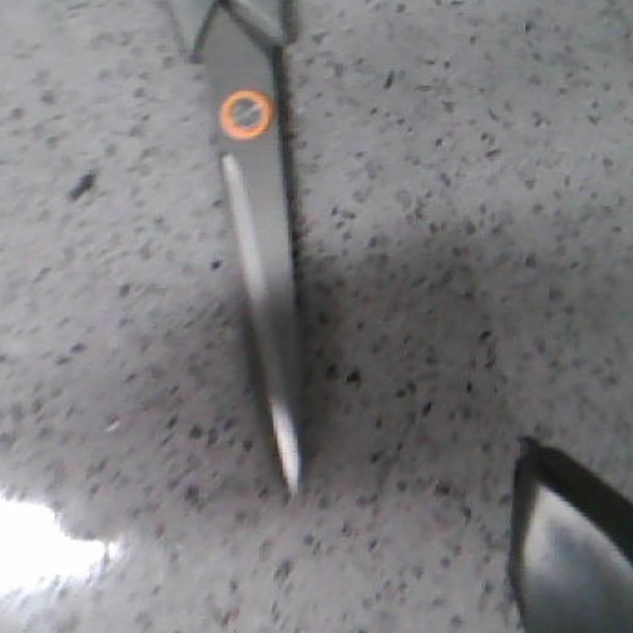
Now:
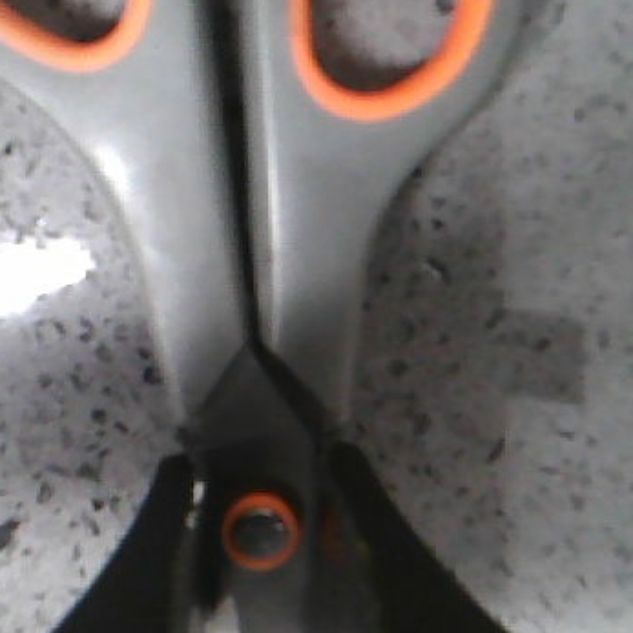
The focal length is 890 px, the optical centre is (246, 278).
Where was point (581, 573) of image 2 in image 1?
[468, 162]
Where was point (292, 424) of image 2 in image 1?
[253, 42]
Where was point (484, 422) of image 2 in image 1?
[382, 66]
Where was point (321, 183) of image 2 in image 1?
out of view
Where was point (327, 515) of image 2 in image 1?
on the gripper
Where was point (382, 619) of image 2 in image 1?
on the gripper
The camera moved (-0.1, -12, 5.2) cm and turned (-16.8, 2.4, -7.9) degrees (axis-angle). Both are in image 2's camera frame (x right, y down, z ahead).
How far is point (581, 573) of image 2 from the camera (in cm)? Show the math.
Same point in image 1: (468, 162)
Lens distortion: small
With the camera's turn undone = (468, 162) rotated by (16.8, -2.4, 7.9) degrees = (479, -86)
Shift in y = -86 − 573 = -659 px
Pixels from centre = -86 − 278 = -364 px
Depth = (focal length × move down − pixels from centre × move ahead) / shift = (890 × (-12) − (-364) × 5.2) / (-659) = (-10680 − (-1892.8)) / (-659) = -8787.2 / (-659) = 13.3 cm
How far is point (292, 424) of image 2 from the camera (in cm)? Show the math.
Same point in image 1: (253, 42)
Lens distortion: small
With the camera's turn undone = (253, 42) rotated by (16.8, -2.4, 7.9) degrees = (270, -269)
Shift in y = -269 − 424 = -693 px
Pixels from centre = -269 − 278 = -547 px
Depth = (focal length × move down − pixels from centre × move ahead) / shift = (890 × (-12) − (-547) × 5.2) / (-693) = (-10680 − (-2844.4)) / (-693) = -7835.6 / (-693) = 11.3 cm
